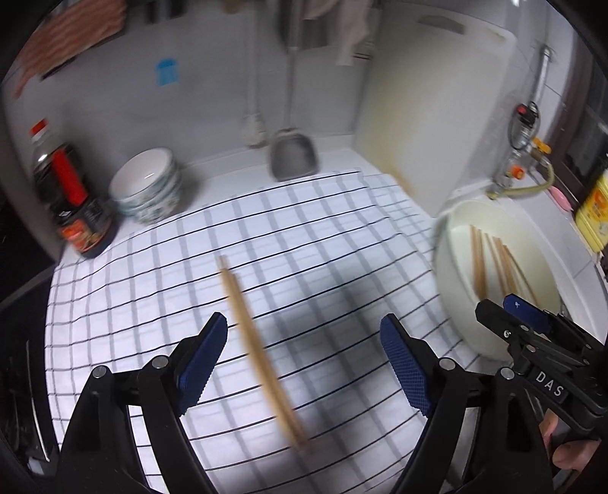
At what distance from the camera does the spot at (357, 99) appear in centimeters? Answer in JSON. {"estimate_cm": 43.6}
please estimate depth for the spot at (254, 305)
Give it in centimeters. Answer in JSON. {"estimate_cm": 27.9}
Let me know the depth of the spot at (181, 89). Give it in centimeters. Answer in JSON. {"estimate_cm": 27.2}
